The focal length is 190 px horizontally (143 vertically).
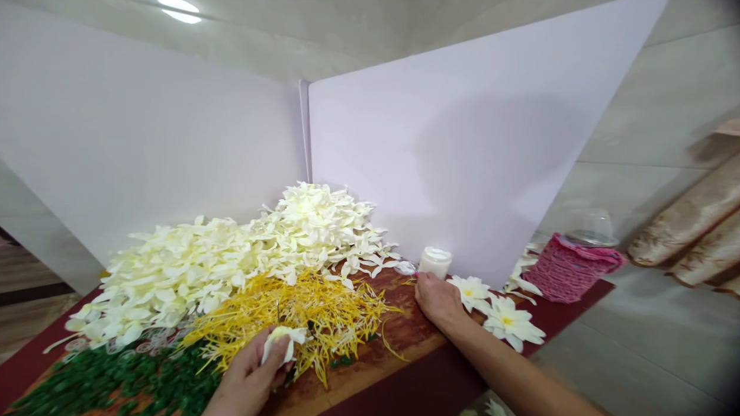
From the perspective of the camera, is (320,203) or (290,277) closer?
(290,277)

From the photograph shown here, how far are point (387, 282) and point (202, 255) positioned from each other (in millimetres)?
400

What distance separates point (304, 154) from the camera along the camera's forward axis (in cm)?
59.4

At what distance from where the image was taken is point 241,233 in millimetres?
422

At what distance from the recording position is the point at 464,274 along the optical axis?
44.9cm

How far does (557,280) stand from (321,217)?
0.52 metres

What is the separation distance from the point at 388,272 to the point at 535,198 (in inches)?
14.58

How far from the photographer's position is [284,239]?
0.45m

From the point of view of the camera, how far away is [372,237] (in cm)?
54.6

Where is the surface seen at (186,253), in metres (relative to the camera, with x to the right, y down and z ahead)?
(-0.359, 0.119, 0.350)

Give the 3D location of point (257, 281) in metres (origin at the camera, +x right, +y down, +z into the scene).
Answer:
(-0.217, 0.187, 0.351)

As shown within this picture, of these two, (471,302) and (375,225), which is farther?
(375,225)

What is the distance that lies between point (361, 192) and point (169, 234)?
443 millimetres

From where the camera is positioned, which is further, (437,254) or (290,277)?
(437,254)

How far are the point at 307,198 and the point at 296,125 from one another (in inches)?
13.04

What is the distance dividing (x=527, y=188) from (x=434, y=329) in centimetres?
36.6

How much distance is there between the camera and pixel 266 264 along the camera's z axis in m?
0.40

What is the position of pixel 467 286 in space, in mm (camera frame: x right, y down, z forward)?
(207, 222, 404)

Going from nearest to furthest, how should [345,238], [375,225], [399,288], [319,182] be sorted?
[399,288]
[345,238]
[375,225]
[319,182]

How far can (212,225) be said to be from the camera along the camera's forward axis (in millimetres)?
412

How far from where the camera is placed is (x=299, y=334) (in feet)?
0.81

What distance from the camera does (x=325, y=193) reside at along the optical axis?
0.46m

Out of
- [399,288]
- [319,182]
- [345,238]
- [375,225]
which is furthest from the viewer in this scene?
[319,182]
